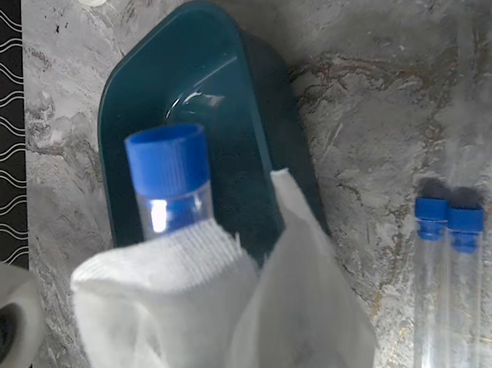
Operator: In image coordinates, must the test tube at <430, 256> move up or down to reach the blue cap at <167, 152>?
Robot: up
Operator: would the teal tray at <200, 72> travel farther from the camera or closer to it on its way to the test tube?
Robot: closer
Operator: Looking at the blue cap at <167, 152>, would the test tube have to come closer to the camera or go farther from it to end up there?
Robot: closer
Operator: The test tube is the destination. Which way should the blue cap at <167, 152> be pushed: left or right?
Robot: right
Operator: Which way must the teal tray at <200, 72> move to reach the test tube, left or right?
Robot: right
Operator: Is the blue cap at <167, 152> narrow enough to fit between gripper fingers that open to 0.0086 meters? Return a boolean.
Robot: false
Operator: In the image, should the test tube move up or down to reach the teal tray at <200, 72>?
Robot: up
